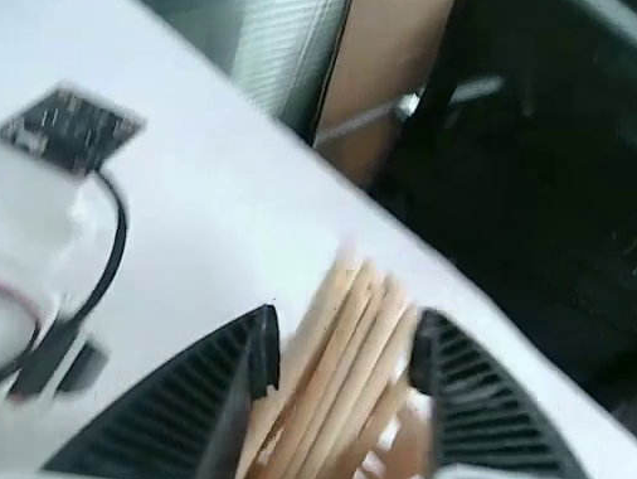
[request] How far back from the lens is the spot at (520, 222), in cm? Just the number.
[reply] 66.3
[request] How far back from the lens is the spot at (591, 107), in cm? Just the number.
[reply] 50.7
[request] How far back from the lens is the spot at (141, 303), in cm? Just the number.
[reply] 35.4
